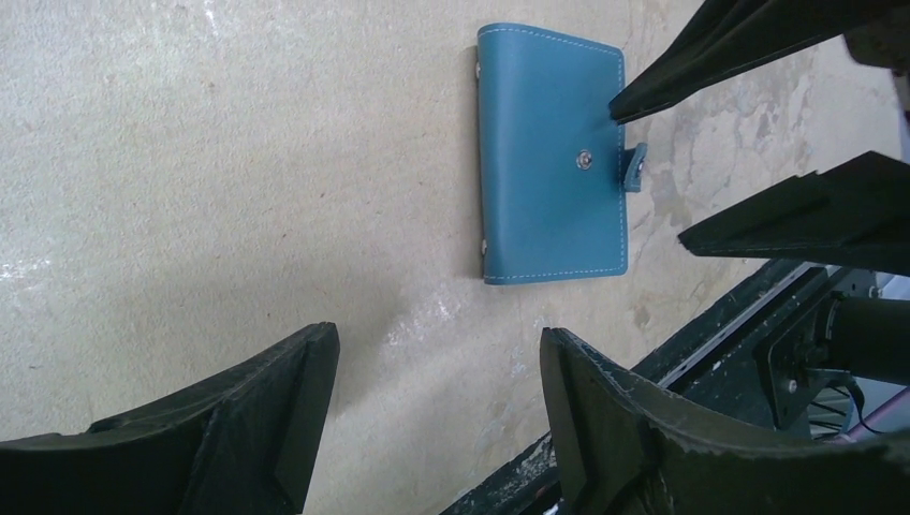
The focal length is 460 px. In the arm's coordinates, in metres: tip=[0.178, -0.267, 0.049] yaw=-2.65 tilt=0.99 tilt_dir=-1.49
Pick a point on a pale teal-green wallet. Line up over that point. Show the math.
Pale teal-green wallet: pixel (560, 171)
Where the gripper would land: (388, 324)
Error right in the picture: about 0.067 m
Error up in the picture: about 0.064 m
Picture right, in the arm's axes = (cos(yaw), sin(yaw)) = (cos(-2.65), sin(-2.65)) = (-0.882, -0.472)
Picture up, in the arm's axes = (-sin(yaw), cos(yaw)) = (0.472, -0.882)
Move = error right * picture right + error up * picture up = 0.067 * (-0.882, -0.472) + 0.064 * (0.472, -0.882) = (-0.029, -0.088) m
New position = tip + move = (0.178, -0.267) + (-0.029, -0.088) = (0.149, -0.355) m
Length of the move = sqrt((-0.029)^2 + (-0.088)^2) = 0.093 m
Already lined up (within 0.02 m)? 0.093 >= 0.02, so no
